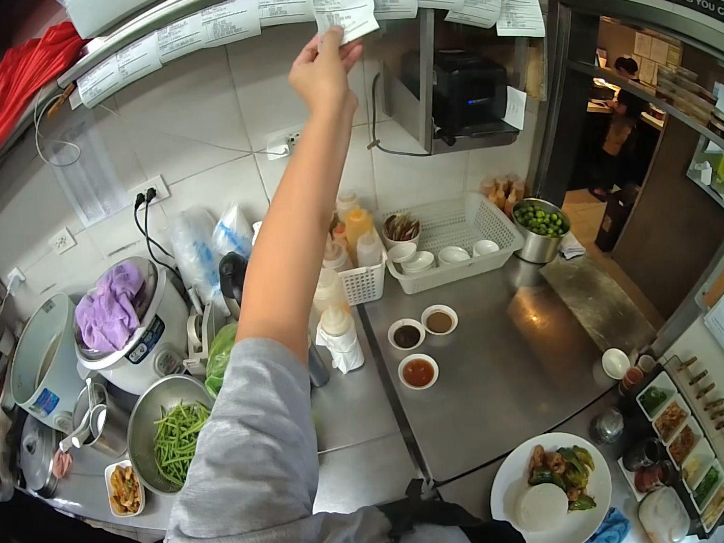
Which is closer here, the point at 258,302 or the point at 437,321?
the point at 258,302

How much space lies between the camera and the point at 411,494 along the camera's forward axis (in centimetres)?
25.7

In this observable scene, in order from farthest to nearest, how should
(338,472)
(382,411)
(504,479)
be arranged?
(382,411), (338,472), (504,479)

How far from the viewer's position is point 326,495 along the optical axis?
496 millimetres

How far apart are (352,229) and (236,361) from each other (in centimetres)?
55.2

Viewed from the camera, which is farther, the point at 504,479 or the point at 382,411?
the point at 382,411

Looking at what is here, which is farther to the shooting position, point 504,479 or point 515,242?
point 515,242

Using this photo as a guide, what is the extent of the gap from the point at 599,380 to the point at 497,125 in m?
0.639

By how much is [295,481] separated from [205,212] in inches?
29.61

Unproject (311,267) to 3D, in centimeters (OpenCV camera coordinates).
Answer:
(-5.1, -0.4, 31.3)

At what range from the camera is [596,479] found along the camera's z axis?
1.258 ft

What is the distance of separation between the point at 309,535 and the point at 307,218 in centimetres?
26.7

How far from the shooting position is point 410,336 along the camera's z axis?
0.726m

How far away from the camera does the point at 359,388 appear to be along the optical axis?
2.224 ft

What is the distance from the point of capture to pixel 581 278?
77.2cm

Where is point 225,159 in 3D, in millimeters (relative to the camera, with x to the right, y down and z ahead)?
(-349, -277, 702)

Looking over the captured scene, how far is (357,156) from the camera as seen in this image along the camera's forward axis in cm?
80.2

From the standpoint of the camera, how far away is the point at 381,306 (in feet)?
2.789

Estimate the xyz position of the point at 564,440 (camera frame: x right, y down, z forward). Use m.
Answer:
(0.391, 0.339, 0.459)

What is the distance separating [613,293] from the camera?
70.8cm

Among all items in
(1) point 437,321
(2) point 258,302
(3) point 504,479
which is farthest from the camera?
(1) point 437,321

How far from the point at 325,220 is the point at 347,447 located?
488 millimetres

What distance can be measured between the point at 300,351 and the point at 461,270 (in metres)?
0.601
